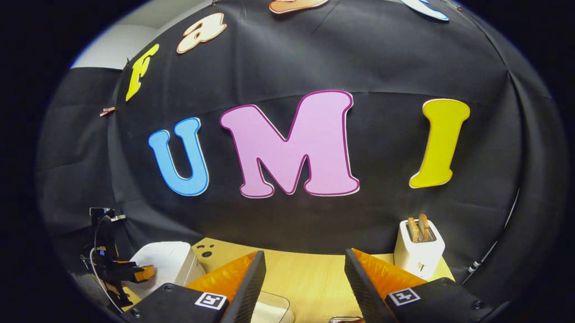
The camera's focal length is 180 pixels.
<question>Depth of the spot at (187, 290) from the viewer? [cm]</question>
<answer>It's about 6.1cm away.</answer>
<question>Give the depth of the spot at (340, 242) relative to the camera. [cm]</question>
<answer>Its depth is about 56.1cm.</answer>
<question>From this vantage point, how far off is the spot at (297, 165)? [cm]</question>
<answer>Roughly 47.2cm.</answer>
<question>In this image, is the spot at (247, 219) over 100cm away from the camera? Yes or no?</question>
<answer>No.</answer>
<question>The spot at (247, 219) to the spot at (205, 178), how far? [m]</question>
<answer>~0.227m</answer>
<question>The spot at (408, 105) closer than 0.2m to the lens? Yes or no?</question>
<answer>No.</answer>
